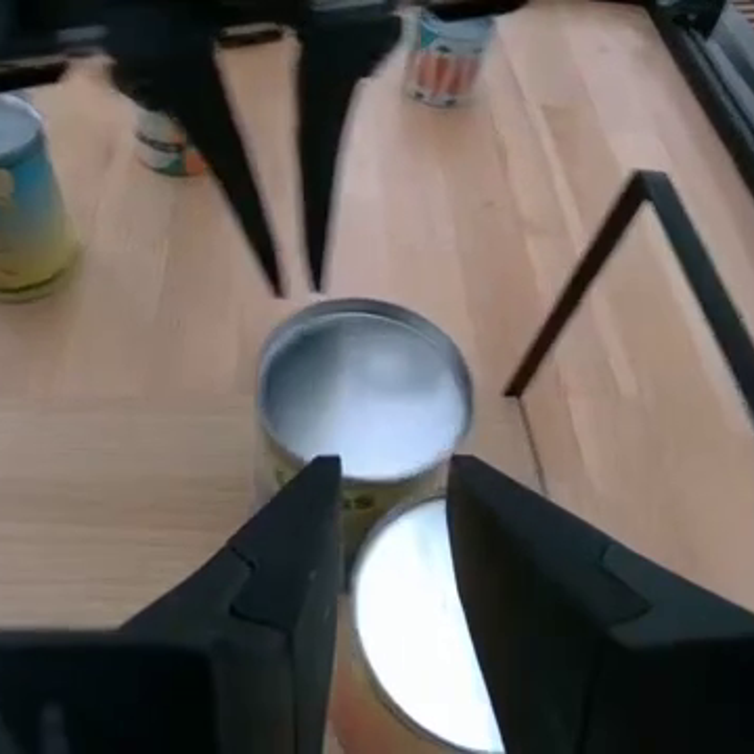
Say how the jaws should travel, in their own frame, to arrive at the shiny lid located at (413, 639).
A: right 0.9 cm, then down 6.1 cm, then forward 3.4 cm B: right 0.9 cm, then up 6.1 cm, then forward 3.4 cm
A
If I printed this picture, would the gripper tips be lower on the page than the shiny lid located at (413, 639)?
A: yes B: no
B
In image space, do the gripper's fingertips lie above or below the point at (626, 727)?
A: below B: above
B
